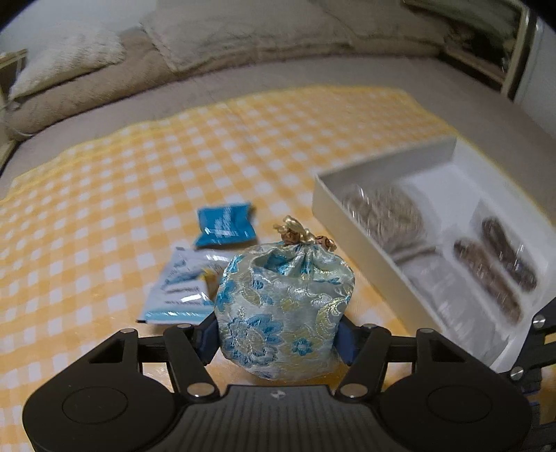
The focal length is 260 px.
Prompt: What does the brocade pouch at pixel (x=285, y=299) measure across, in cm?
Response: Approx. 6.0cm

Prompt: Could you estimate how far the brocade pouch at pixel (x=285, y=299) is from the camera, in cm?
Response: Approx. 10.7cm

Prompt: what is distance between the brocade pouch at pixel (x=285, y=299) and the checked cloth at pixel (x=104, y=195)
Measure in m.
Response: Approx. 0.320m

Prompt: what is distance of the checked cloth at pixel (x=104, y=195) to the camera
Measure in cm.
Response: Approx. 29.3cm

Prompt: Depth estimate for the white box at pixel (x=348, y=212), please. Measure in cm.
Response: Approx. 21.9cm

